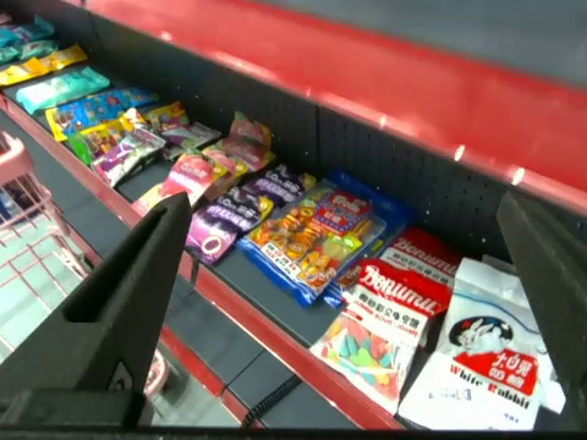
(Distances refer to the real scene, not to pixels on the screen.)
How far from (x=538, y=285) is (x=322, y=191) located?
1.948 feet

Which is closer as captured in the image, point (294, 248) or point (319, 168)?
point (294, 248)

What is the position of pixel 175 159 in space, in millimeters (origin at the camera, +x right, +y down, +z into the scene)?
(-244, -126, 853)

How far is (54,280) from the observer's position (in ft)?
4.018

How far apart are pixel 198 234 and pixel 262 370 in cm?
42.3

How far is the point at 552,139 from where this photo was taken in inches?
6.03

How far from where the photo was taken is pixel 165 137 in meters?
0.901

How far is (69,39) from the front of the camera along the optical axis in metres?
1.300

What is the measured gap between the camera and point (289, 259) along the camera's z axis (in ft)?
1.947

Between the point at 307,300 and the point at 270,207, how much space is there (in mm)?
208

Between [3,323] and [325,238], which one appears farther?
[3,323]

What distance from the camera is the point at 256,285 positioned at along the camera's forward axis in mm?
602

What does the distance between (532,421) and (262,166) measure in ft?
1.933

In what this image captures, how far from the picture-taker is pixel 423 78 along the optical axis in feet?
0.591

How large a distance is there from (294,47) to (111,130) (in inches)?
31.89

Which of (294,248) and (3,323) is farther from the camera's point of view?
(3,323)

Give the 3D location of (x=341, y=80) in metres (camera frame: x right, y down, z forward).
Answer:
(0.025, -0.073, 0.209)

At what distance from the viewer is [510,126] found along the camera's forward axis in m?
0.162

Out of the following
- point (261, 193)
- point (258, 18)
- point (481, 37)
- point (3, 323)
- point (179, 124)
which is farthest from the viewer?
point (3, 323)

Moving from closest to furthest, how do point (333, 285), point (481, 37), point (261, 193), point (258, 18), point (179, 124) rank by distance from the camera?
1. point (481, 37)
2. point (258, 18)
3. point (333, 285)
4. point (261, 193)
5. point (179, 124)

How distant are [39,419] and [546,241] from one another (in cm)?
11.2

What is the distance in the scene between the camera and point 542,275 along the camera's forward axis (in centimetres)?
10.0

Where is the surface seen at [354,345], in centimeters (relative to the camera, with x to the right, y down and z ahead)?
(7.7, 15.8, 50.4)
